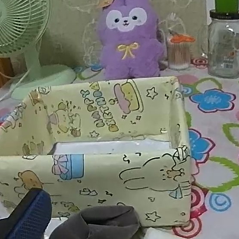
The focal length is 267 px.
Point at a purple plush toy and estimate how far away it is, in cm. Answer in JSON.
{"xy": [130, 37], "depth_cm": 53.8}
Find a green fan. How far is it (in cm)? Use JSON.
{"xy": [2, 15], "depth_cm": 41.1}
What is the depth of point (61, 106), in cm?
33.9
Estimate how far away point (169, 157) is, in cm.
19.8
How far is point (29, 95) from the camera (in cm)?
31.8
